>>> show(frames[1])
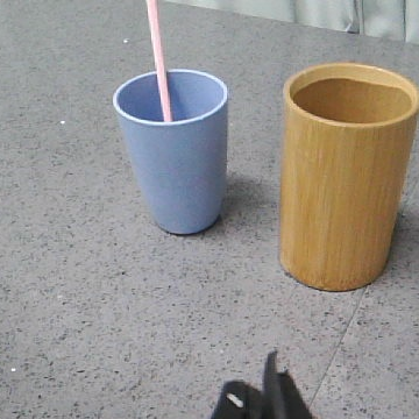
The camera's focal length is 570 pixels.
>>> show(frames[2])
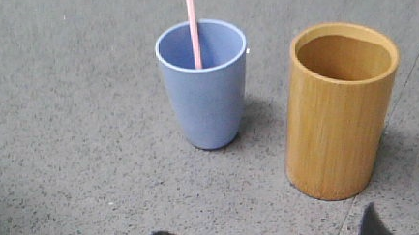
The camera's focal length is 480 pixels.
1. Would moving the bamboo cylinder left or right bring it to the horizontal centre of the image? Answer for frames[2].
left
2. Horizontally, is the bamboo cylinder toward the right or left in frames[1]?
right
